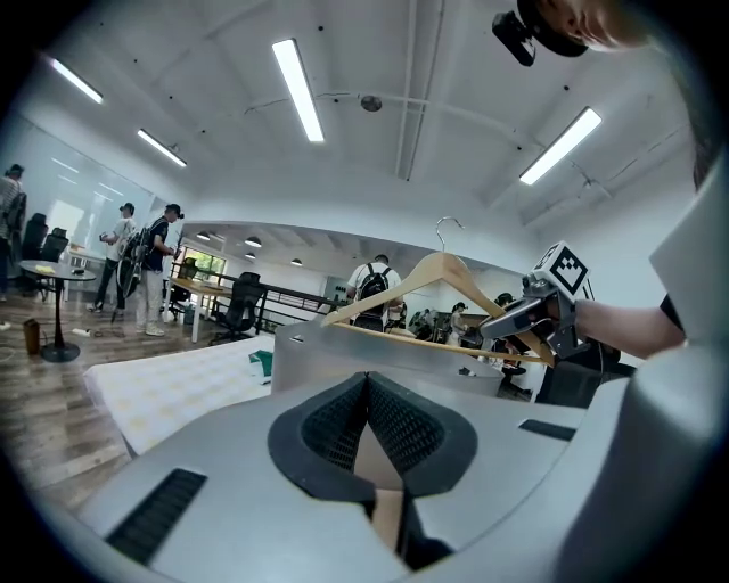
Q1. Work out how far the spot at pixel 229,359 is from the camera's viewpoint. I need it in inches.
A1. around 22.1 in

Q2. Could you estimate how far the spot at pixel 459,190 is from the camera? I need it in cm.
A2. around 301.8 cm

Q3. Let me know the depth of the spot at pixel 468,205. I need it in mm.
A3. around 2998 mm

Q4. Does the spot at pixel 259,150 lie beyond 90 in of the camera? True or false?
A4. true

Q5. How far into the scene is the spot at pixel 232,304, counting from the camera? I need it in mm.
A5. around 2167 mm

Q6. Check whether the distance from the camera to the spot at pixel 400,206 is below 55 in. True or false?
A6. false

